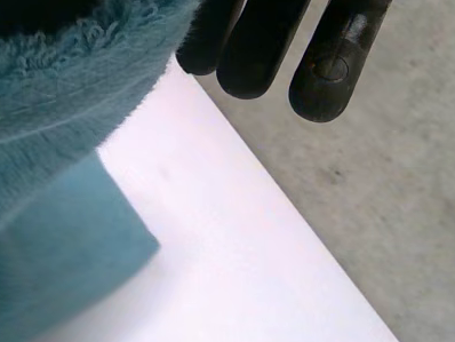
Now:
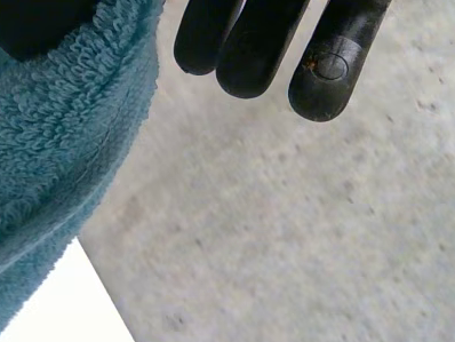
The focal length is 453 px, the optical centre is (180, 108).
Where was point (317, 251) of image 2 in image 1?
out of view
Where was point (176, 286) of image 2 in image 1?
[329, 137]
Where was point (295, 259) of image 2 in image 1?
out of view
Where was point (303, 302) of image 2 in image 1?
out of view
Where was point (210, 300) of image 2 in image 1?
[372, 148]
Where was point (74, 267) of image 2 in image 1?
[213, 125]
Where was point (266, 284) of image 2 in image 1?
[444, 125]
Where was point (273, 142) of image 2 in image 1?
out of view
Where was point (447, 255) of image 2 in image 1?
out of view
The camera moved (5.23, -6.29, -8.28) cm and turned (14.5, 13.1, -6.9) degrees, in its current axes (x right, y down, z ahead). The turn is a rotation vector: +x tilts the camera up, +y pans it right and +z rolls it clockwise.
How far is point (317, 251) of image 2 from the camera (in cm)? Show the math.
Match in image 1: out of view, so can't triangulate
Depth ≈ 65.4 cm
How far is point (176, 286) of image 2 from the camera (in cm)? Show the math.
Match in image 1: (329, 137)
Lens distortion: small
With the camera's turn undone = (329, 137) rotated by (-14.5, -13.1, 6.9) degrees = (214, 265)
Disparity in x = 214 - 176 = 38 px
Pixels from centre = 214 - 180 = 34 px
Depth = (focal length · move right - pixels from centre · move ahead) / disparity = (453 · 5.23 - 34 · (-8.28)) / 38 = (2369.19 - (-281.52)) / 38 = 2650.71 / 38 = 69.8 cm
